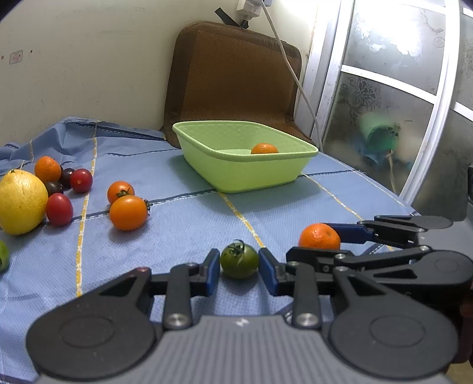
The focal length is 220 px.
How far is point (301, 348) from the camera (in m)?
0.047
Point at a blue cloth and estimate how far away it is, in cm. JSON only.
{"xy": [191, 220], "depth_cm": 20.7}
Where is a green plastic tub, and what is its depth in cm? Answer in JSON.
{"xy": [235, 171], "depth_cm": 23.5}
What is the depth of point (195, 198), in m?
0.241
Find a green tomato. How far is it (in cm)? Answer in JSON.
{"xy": [239, 259], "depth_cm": 14.5}
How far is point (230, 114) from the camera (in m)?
0.507
